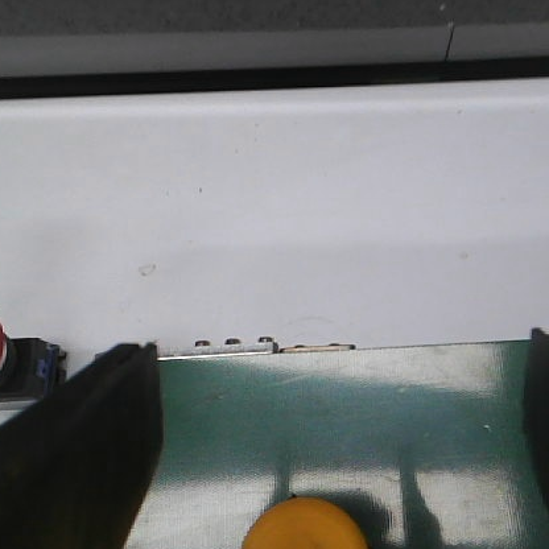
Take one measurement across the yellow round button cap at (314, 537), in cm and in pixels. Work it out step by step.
Physical size ~ 3.9 cm
Opposite edges: (246, 537), (364, 537)
Size in the image = 364 - 246 = 118 px
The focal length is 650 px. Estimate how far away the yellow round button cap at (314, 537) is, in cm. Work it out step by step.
Depth = focal length * physical size / size in the image = 650 * 3.9 / 118 = 21.5 cm
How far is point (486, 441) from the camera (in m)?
0.262
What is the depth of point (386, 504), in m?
0.254
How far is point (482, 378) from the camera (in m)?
0.271
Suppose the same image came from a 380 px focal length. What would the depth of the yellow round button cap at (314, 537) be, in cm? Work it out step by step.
Depth = focal length * physical size / size in the image = 380 * 3.9 / 118 = 12.6 cm
